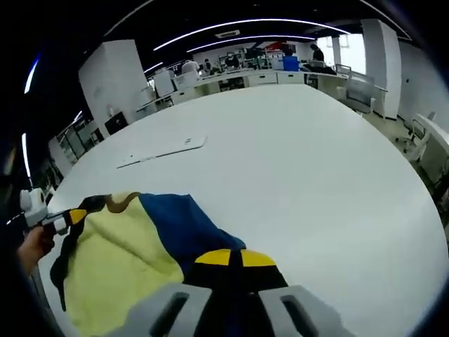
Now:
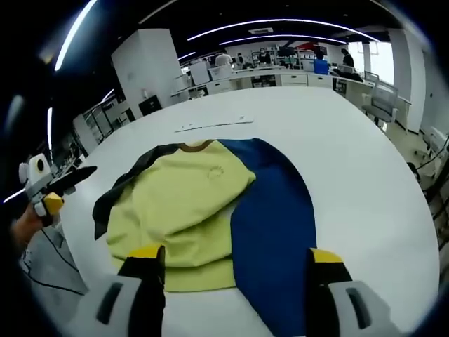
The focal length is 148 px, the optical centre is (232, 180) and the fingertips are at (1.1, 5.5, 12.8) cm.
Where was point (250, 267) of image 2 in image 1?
out of view
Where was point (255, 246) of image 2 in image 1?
out of view
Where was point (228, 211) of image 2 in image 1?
out of view
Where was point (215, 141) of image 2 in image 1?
[137, 197]
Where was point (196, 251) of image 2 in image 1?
out of view
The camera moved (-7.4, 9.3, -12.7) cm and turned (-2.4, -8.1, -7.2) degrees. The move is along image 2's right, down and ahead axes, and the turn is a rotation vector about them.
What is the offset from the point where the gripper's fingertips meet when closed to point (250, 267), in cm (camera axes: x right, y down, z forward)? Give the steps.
In image 1: out of view, so can't triangulate
Estimated depth ≈ 14.0 cm
Right of the camera ≈ 2.0 cm
Down from the camera ≈ 9.5 cm
From the fingertips = (right, down, depth) - fingertips = (2.0, 9.5, 14.0) - (1.1, 5.5, 12.8) = (0.9, 4.0, 1.2) cm
Would the fingertips close on that exact spot? no
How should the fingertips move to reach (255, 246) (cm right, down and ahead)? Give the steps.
In image 1: out of view, so can't triangulate
Estimated depth ≈ 15.7 cm
Right of the camera ≈ 2.6 cm
Down from the camera ≈ 7.5 cm
From the fingertips = (right, down, depth) - fingertips = (2.6, 7.5, 15.7) - (1.1, 5.5, 12.8) = (1.5, 2.0, 2.9) cm
Would the fingertips close on that exact spot? no
